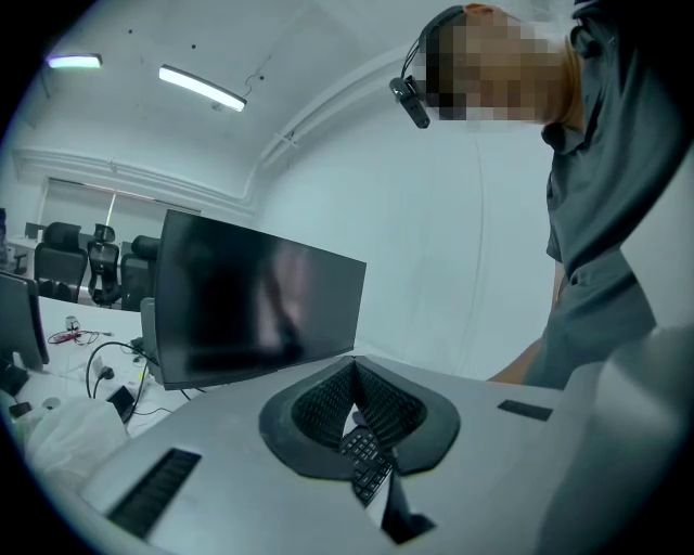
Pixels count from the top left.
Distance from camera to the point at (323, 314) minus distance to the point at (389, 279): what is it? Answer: -47.8 cm
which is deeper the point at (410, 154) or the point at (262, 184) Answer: The point at (262, 184)
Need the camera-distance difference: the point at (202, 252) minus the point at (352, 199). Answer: -104.7 cm
